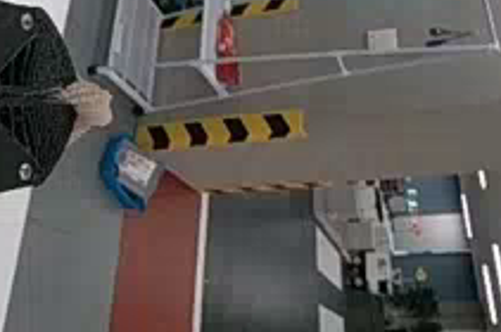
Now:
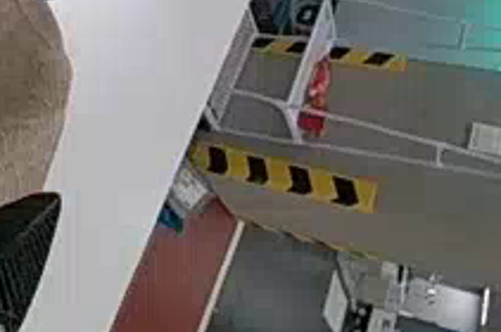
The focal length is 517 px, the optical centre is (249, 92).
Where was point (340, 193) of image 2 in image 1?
[273, 128]
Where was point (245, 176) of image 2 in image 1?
[187, 143]
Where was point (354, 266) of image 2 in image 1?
[334, 218]
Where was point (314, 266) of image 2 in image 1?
[294, 228]
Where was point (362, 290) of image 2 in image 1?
[349, 240]
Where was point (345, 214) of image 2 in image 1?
[286, 147]
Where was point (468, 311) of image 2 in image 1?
[454, 231]
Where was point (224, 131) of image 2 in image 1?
[157, 110]
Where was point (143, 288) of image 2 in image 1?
[126, 270]
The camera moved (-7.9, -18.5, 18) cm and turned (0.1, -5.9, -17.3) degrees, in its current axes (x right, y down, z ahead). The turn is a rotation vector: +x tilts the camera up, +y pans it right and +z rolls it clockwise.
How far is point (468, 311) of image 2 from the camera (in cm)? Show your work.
In image 1: (454, 231)
Lens distortion: small
Corrected for the turn = (454, 231) rotated by (-0.1, 5.9, 17.3) degrees = (464, 303)
Shift in y = 303 − 311 = -8 px, too small to triangulate
Estimated depth ≈ 1159.5 cm
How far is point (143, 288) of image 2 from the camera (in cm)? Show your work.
In image 1: (126, 270)
Lens distortion: small
Corrected for the turn = (126, 270) rotated by (-0.1, 5.9, 17.3) degrees = (134, 231)
Shift in y = 231 − 288 = -57 px
Pixels from centre = 231 − 92 = 139 px
Depth = (focal length × move down − pixels from centre × move ahead) / shift = (517 × (-18.5) − 139 × 18) / (-57) = (-9564.5 − 2502) / (-57) = -12066.5 / (-57) = 211.7 cm
